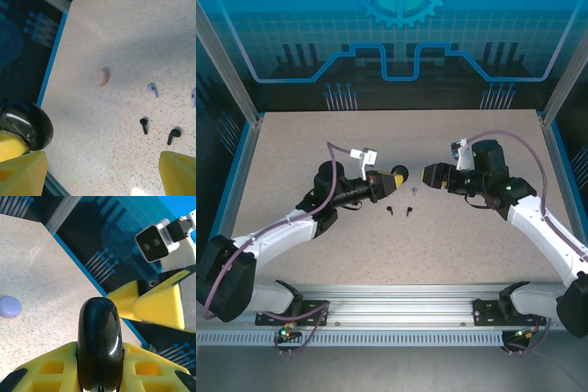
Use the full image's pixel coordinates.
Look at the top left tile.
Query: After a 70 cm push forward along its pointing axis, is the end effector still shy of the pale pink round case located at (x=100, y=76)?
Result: No
